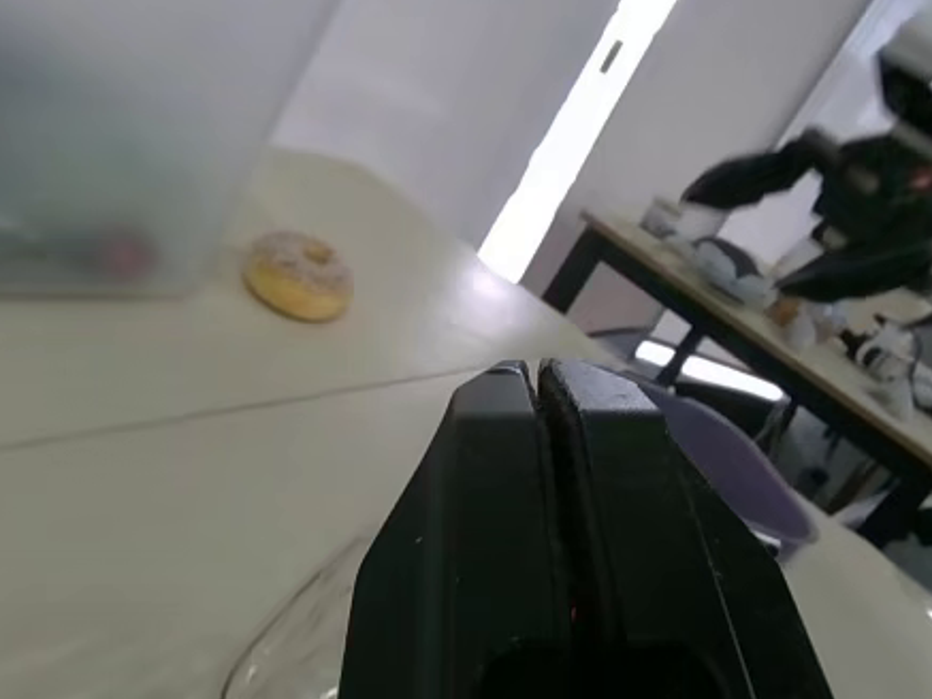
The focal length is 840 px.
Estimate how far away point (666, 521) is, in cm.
6.6
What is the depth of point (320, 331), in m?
0.569
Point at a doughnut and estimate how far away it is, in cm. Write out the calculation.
Location: (297, 271)
Edges: (249, 256), (350, 296)
Apparent span = √((350 − 249)² + (296 − 256)²) = 109 px
Real span ≈ 7.4 cm
Depth = focal length × real span ÷ apparent span = 840 × 7.4 ÷ 109 = 57.0 cm
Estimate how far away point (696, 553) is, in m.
0.064
